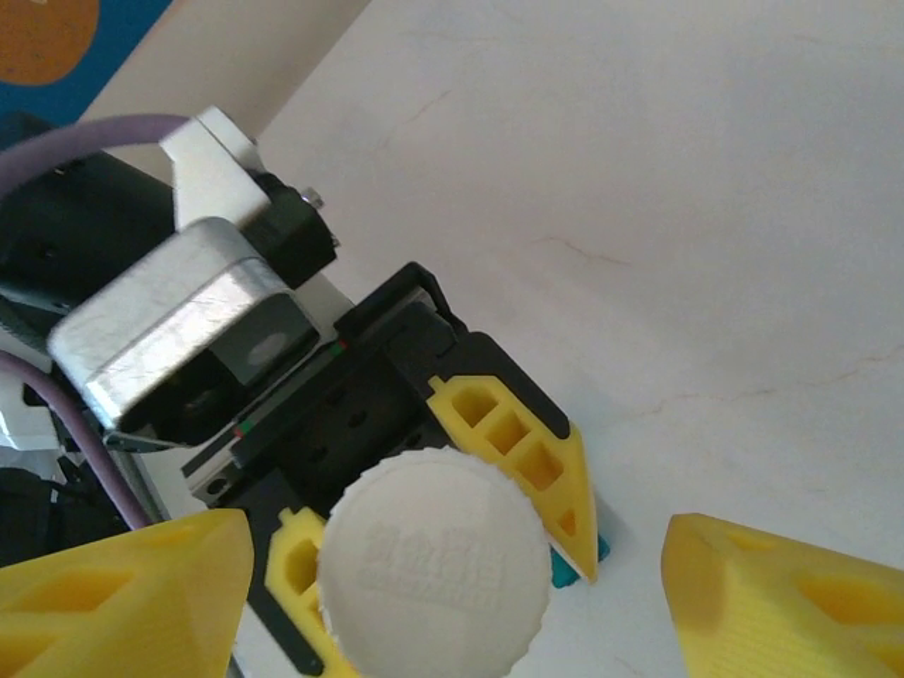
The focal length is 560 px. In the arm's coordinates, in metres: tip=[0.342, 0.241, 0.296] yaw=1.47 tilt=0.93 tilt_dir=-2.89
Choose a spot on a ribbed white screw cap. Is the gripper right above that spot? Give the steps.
Ribbed white screw cap: at (431, 572)
Going straight down, the gripper lands at: (456, 537)
Error right in the picture ≈ -0.002 m
Error up in the picture ≈ -0.005 m
Picture right, in the arm's axes = (cos(yaw), sin(yaw)) = (cos(1.47), sin(1.47)) = (0.101, 0.995)
Picture up, in the arm's axes = (-sin(yaw), cos(yaw)) = (-0.995, 0.101)
Move = error right * picture right + error up * picture up = -0.002 * (0.101, 0.995) + (-0.005) * (-0.995, 0.101) = (0.005, -0.002) m
Goal = tip + move = (0.342, 0.241) + (0.005, -0.002) = (0.347, 0.239) m
Length of the move = sqrt(0.005^2 + (-0.002)^2) = 0.005 m
Lined up (within 0.02 m)? 0.005 < 0.02, so yes
